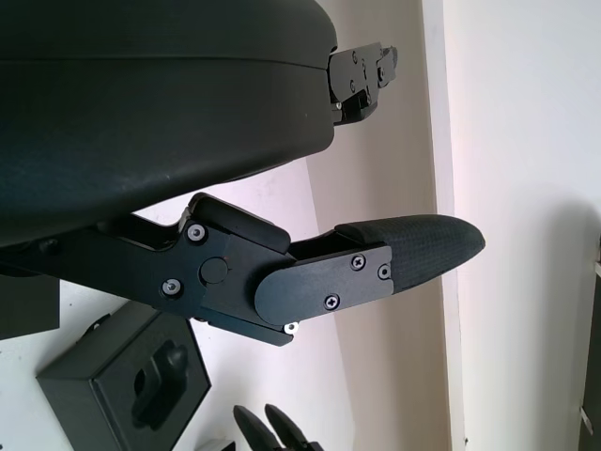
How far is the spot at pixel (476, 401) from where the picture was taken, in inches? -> Its depth is about 24.2 in.
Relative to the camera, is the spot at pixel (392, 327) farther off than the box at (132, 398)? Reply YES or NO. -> YES.
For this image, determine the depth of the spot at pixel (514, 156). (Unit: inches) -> It's about 18.7 in away.
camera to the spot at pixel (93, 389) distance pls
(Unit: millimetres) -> It's roughly 180 mm from the lens.
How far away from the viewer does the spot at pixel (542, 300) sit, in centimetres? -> The depth is 52.5 cm.
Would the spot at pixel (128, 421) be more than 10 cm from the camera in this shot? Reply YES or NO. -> YES.
